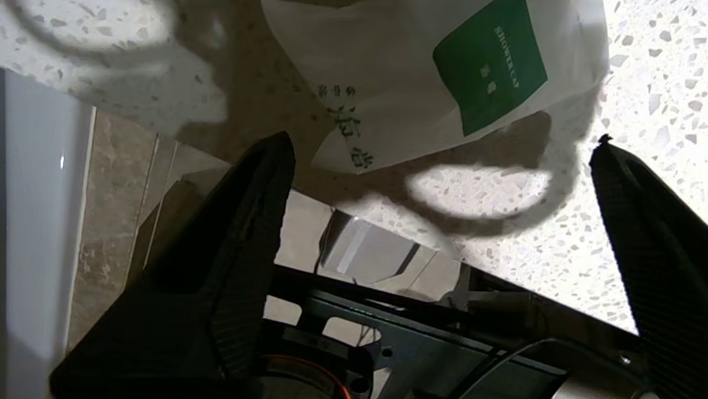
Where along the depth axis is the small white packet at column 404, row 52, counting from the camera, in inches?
5.7 in
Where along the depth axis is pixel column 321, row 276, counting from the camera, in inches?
10.0 in
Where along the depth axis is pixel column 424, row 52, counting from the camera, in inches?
5.6 in
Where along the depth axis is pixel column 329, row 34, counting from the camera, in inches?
5.7 in
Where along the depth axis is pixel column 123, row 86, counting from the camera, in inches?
6.6 in
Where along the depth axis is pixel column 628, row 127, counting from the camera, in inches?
5.9 in
